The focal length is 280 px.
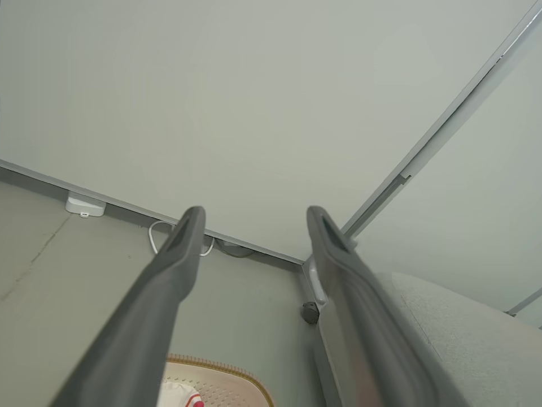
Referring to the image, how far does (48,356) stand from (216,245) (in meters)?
0.514

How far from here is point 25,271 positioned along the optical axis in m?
0.545

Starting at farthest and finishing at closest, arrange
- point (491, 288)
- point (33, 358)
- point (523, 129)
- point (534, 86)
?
point (491, 288)
point (523, 129)
point (534, 86)
point (33, 358)

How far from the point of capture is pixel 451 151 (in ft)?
2.554

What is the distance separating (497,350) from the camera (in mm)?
526

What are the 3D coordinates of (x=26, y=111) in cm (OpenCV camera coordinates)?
(-53.6, -20.2, 56.8)

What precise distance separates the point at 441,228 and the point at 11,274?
1.190m

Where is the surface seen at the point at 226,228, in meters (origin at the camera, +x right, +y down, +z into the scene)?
(-0.133, 0.075, 0.830)

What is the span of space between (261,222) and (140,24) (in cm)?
56.6

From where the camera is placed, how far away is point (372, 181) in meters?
0.804

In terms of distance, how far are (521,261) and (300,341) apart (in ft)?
3.358

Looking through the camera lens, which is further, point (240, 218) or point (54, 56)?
point (240, 218)

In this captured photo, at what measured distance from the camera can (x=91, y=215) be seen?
739mm

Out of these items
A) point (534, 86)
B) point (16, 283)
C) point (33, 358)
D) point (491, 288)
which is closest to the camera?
point (33, 358)

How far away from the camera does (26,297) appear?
511 millimetres

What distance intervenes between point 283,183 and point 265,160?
8.8cm

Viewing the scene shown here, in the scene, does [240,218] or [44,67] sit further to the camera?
[240,218]

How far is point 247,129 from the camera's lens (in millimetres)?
663

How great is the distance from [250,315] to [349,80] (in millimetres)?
654

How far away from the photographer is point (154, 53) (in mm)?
542

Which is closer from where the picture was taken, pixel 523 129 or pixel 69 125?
pixel 69 125

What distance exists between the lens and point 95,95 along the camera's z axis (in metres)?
0.571

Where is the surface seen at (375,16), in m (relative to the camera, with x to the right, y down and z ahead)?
(0.220, -0.391, 0.558)
